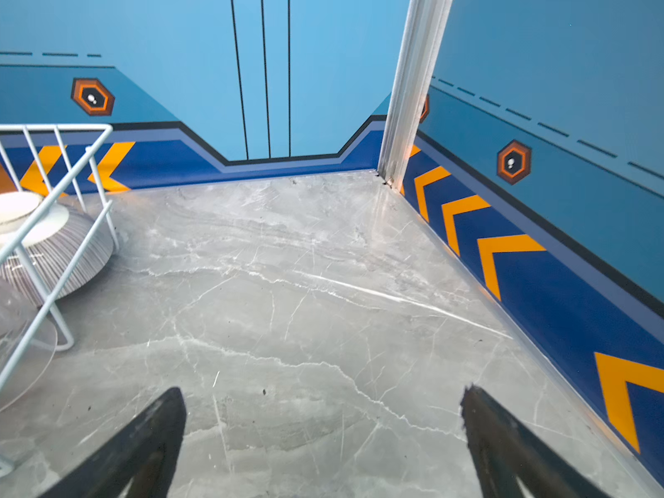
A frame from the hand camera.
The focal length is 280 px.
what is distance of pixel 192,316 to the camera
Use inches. around 10.4in
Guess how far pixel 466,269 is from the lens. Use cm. around 42.2cm
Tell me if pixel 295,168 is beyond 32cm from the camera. yes
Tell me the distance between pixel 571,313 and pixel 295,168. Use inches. around 16.8in
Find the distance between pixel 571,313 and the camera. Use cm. around 29.9cm
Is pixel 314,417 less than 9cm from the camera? no
